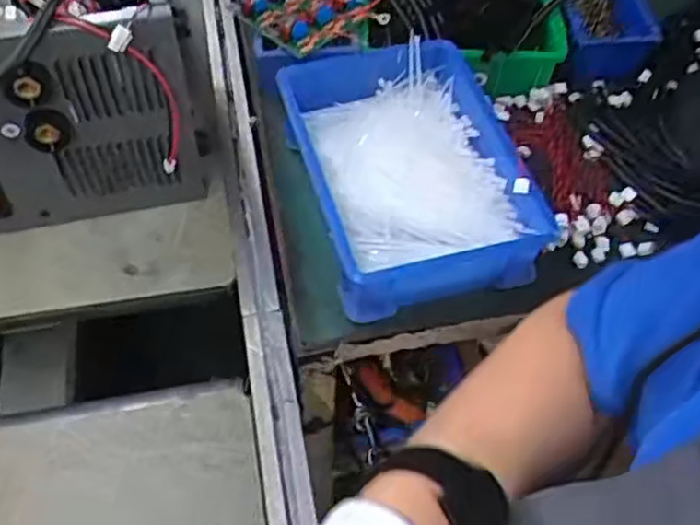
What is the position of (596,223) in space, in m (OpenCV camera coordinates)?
(0.259, -0.041, 0.754)

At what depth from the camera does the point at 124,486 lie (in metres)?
0.629

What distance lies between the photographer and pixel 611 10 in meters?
0.909

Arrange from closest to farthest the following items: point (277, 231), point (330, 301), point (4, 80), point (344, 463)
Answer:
point (4, 80) → point (330, 301) → point (277, 231) → point (344, 463)

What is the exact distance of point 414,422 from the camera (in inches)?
39.03

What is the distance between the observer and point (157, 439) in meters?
0.644

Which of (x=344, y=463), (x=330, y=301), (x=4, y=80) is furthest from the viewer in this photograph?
(x=344, y=463)

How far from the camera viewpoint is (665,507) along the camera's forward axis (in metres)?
0.260

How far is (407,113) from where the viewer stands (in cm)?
78.5

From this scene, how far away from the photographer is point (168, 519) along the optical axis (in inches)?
24.75

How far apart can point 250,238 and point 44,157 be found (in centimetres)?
21.8

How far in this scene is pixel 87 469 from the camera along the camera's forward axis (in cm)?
63.1

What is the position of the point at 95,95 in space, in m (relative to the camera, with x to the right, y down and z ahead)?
(-0.236, -0.155, 0.665)

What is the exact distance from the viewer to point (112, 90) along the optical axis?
2.185 feet

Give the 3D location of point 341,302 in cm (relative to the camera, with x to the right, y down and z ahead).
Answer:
(-0.9, 3.9, 69.7)

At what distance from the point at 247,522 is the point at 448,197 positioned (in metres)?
0.366

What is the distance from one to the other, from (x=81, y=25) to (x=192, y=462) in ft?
1.274

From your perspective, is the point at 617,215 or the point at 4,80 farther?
the point at 617,215

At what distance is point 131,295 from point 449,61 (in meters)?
0.426

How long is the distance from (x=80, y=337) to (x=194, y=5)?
480 mm

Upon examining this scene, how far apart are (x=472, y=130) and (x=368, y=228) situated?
0.518 feet

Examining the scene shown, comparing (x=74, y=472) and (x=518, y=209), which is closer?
(x=74, y=472)
